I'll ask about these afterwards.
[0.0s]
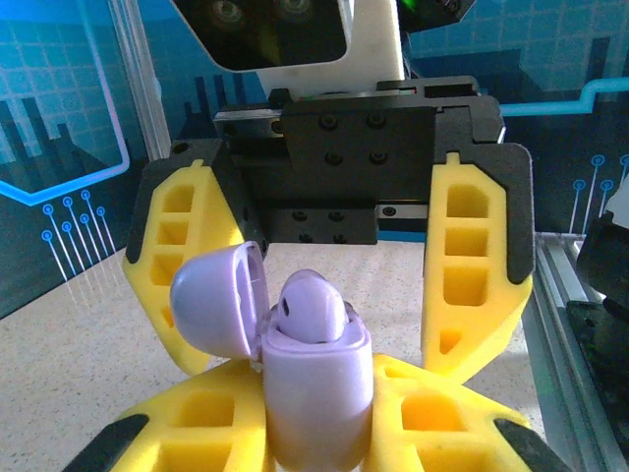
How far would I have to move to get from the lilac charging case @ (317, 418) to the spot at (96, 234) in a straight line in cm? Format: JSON {"estimate_cm": 76.7}
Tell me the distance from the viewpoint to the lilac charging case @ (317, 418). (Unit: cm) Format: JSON {"estimate_cm": 6.1}
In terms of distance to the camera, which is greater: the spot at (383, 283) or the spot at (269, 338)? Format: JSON {"estimate": "spot at (383, 283)"}
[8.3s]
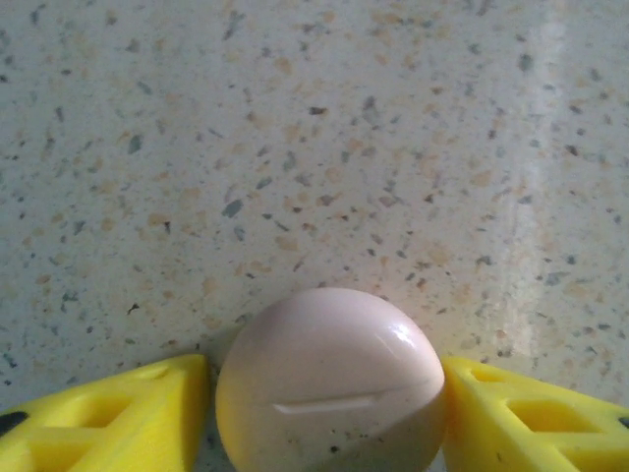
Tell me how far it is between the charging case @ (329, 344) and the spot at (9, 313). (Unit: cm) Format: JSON {"estimate_cm": 7.9}
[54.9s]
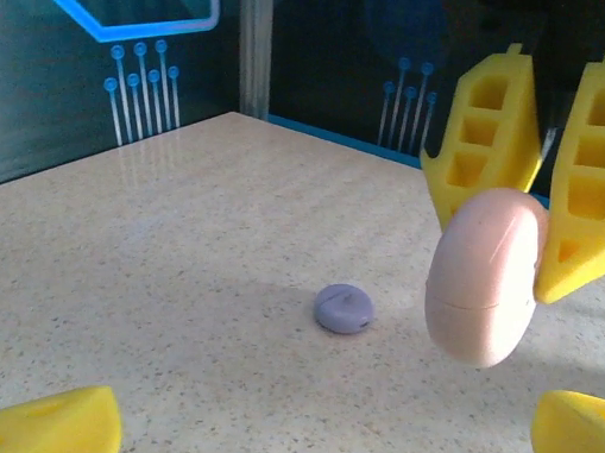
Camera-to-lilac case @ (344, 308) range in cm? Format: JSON {"estimate_cm": 37.5}
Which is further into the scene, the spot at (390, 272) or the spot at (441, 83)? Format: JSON {"estimate": "spot at (390, 272)"}
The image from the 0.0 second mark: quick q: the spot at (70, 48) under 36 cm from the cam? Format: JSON {"estimate": false}
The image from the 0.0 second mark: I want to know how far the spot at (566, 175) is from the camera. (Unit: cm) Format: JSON {"estimate_cm": 59.3}
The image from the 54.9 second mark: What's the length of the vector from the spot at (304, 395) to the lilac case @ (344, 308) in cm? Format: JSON {"estimate_cm": 8.2}
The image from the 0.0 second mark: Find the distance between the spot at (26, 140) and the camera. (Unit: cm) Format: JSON {"estimate_cm": 58.9}
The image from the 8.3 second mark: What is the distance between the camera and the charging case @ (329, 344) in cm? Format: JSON {"estimate_cm": 7.3}
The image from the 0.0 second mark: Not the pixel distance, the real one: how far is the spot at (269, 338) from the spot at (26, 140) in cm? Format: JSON {"estimate_cm": 70.3}
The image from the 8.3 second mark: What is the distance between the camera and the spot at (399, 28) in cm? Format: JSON {"estimate_cm": 8.4}
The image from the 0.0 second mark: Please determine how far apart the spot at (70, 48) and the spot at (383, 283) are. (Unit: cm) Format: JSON {"estimate_cm": 65.3}
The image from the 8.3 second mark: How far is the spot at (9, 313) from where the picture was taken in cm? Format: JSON {"estimate_cm": 9.1}
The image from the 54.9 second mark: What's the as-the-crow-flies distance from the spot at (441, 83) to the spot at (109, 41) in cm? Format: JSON {"estimate_cm": 58.6}
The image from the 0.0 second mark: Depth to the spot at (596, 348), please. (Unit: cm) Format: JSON {"estimate_cm": 37.5}
